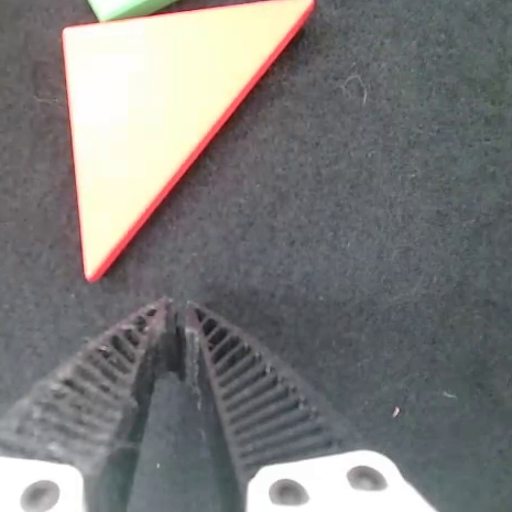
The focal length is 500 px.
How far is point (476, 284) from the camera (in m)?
0.137
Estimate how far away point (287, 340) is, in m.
0.137
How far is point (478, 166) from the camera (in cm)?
13.8
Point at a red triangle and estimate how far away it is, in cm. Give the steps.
Location: (144, 109)
Endpoints: (64, 29), (207, 144)
Apparent span = sqrt((207 - 64)^2 + (144 - 29)^2) = 184 px
True span: about 5.0 cm
Depth = focal length * true span / apparent span = 500 * 5.0 / 184 = 13.6 cm
